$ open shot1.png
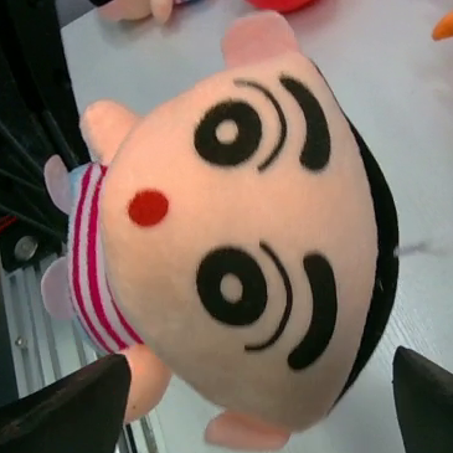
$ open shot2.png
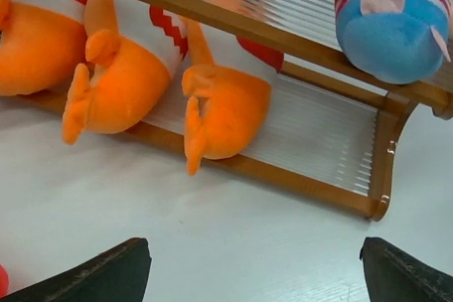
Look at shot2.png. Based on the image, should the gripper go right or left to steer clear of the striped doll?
left

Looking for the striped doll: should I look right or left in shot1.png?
left

